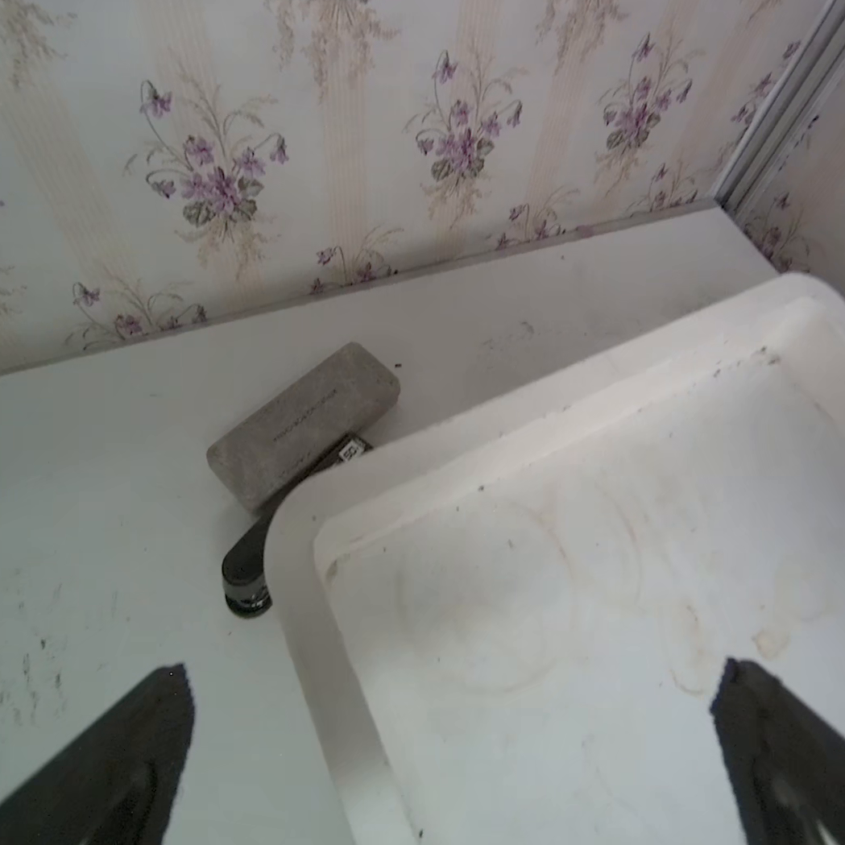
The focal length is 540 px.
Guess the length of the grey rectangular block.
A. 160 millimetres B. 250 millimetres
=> A.
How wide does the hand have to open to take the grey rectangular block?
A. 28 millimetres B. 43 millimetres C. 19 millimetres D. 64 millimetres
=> D.
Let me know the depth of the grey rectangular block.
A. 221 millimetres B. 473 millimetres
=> B.
